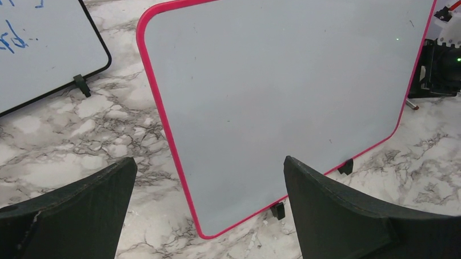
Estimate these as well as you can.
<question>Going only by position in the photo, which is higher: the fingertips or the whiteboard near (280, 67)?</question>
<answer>the whiteboard near (280, 67)</answer>
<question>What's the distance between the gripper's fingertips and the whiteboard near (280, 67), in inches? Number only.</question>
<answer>6.5</answer>
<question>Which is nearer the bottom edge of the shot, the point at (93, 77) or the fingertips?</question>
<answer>the fingertips</answer>
